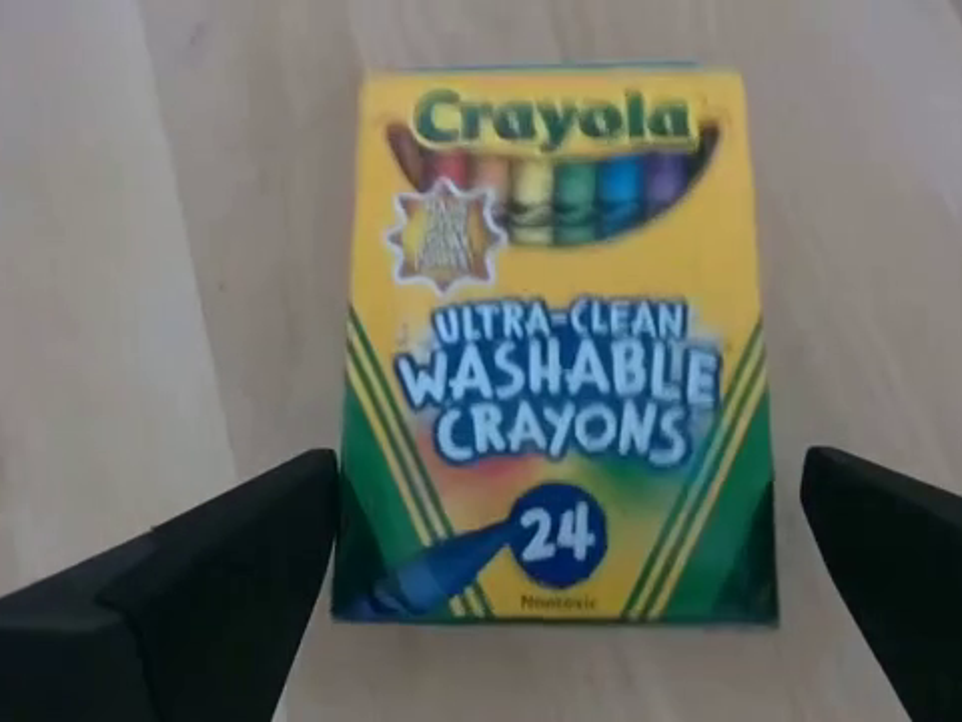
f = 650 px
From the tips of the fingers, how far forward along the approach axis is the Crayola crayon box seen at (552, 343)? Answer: Looks like 0.7 cm.
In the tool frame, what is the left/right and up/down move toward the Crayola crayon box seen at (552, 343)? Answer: Move the gripper 0.4 cm left and 2.2 cm up.
